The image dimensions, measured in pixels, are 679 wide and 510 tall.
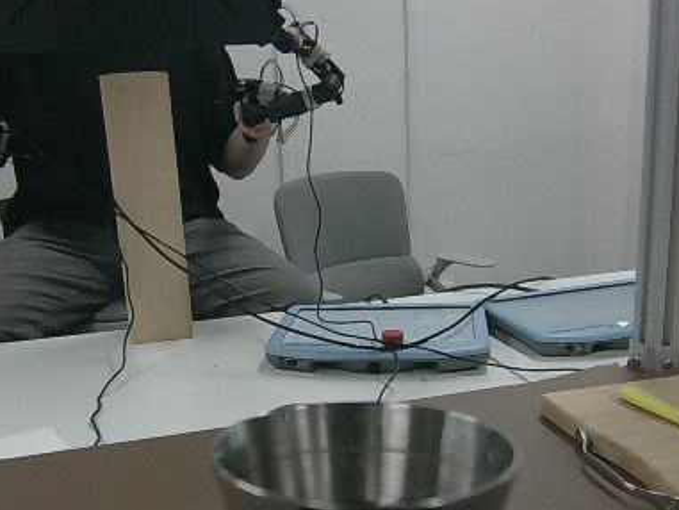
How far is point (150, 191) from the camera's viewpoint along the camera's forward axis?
1.208 metres

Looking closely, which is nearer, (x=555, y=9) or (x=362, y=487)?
(x=362, y=487)

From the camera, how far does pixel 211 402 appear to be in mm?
991

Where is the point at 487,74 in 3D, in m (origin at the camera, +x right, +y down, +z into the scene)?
(0.476, -0.582, 2.756)

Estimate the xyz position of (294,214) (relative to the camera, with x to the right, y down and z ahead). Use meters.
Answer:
(-0.116, -0.103, 2.152)

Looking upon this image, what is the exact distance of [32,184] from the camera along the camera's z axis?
1583 mm

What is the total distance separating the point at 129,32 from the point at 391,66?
1.586 meters

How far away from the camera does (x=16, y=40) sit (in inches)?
43.83

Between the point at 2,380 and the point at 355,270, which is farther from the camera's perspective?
the point at 355,270

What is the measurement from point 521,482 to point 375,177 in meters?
1.785

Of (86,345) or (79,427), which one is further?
(86,345)

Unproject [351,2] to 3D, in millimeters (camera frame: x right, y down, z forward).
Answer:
(36, -760, 2574)

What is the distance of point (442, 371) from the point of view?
3.475 ft

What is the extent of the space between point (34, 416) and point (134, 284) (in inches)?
11.72

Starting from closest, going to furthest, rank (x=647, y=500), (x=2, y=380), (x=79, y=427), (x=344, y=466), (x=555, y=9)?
1. (x=344, y=466)
2. (x=647, y=500)
3. (x=79, y=427)
4. (x=2, y=380)
5. (x=555, y=9)

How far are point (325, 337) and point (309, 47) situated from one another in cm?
45.7

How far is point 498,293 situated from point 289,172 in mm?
1381

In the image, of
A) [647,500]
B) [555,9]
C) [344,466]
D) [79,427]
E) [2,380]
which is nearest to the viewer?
[344,466]

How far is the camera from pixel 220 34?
1.188 m

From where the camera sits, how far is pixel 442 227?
280.5cm

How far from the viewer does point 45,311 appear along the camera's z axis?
136.6 cm

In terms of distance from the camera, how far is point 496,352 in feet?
3.721

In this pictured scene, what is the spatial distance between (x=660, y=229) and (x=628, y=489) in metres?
0.270
